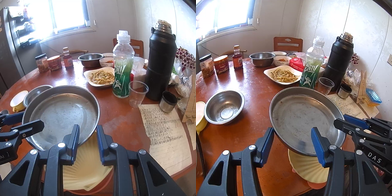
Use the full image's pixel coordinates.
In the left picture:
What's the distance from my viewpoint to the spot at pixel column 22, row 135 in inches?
roughly 3.1 inches

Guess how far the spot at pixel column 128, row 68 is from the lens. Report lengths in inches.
roughly 10.5 inches

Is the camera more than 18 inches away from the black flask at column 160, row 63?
no

